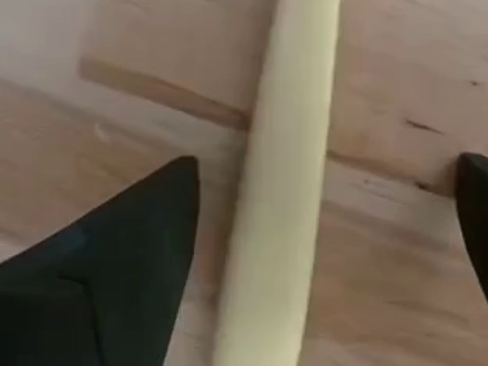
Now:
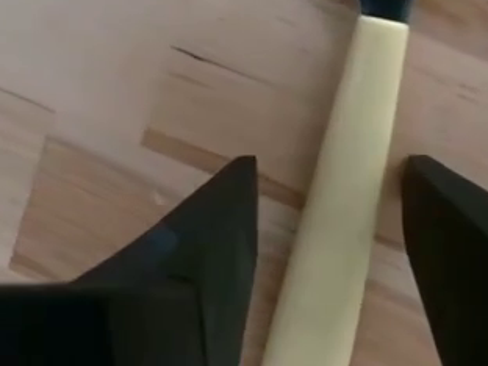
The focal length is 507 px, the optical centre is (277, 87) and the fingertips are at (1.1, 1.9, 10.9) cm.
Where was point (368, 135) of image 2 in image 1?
[311, 44]
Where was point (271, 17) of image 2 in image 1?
out of view
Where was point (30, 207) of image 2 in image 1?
out of view
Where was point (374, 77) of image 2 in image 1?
out of view
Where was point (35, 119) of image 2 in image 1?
out of view
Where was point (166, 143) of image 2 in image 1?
[105, 72]
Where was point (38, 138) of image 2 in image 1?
out of view
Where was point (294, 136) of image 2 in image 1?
[238, 54]
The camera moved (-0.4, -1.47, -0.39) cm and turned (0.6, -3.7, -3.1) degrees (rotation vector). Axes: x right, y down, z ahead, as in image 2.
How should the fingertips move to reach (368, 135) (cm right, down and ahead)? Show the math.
In image 1: (311, 44)
Lens distortion: small
With the camera's turn undone = (311, 44) rotated by (-0.6, 3.7, 3.1) degrees = (346, 52)
Parallax in y = 52 - 135 = -83 px
Pixels from centre = 52 - 87 = -35 px
Depth = (focal length · move down - pixels from centre · move ahead) / parallax = (507 · (-1.47) - (-35) · (-0.39)) / (-83) = (-745.29 - 13.65) / (-83) = -758.94 / (-83) = 9.1 cm
Right of the camera = (x - centre x) · depth / focal length = (368 - 277) · 9.1 / 507 = 1.6 cm
Down from the camera = (y - centre y) · depth / focal length = (135 - 87) · 9.1 / 507 = 0.9 cm
From the fingertips = (right, down, depth) - fingertips = (1.6, 0.9, 9.1) - (1.1, 1.9, 10.9) = (0.5, -1.0, -1.8) cm
Between the fingers? maybe
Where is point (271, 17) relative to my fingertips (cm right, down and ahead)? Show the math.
In image 1: out of view, so can't triangulate
Depth by eye ≈ 9.2 cm
Right of the camera = (x - centre x) · depth / focal length = (271 - 277) · 9.2 / 507 = -0.1 cm
Down from the camera = (y - centre y) · depth / focal length = (17 - 87) · 9.2 / 507 = -1.3 cm
From the fingertips = (right, down, depth) - fingertips = (-0.1, -1.3, 9.2) - (1.1, 1.9, 10.9) = (-1.2, -3.2, -1.7) cm
Between the fingers? no
